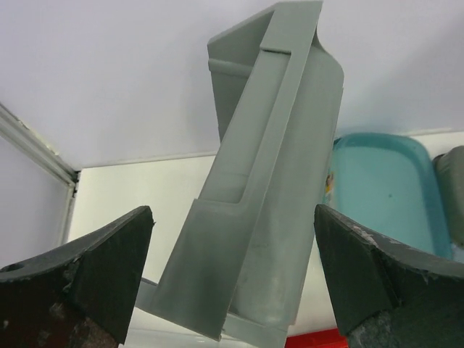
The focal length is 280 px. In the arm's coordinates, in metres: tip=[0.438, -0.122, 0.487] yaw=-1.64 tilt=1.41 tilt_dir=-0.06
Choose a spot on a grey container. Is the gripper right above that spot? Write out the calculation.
Grey container: pixel (233, 278)
Spot straight below the gripper: (234, 227)
Gap right in the picture: about -0.001 m
Gap up in the picture: about -0.029 m
Picture right, in the arm's axes = (cos(yaw), sin(yaw)) = (cos(-1.64), sin(-1.64)) = (-0.069, -0.998)
Picture up, in the arm's axes = (-sin(yaw), cos(yaw)) = (0.998, -0.069)
Move = gap right * picture right + gap up * picture up = -0.001 * (-0.069, -0.998) + (-0.029) * (0.998, -0.069) = (-0.029, 0.003) m
Target = tip + move = (0.438, -0.122) + (-0.029, 0.003) = (0.409, -0.119) m
Distance to move = sqrt((-0.029)^2 + 0.003^2) = 0.029 m
Lined up (within 0.02 m)? 0.029 >= 0.02, so no
